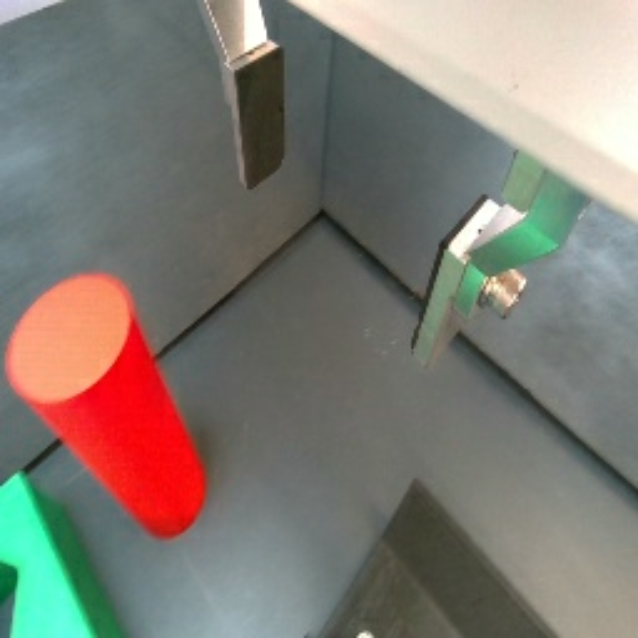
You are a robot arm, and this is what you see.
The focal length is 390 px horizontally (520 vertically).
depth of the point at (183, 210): 34 cm.
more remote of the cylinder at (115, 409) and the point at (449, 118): The point at (449, 118).
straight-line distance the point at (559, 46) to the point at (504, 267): 5 cm.
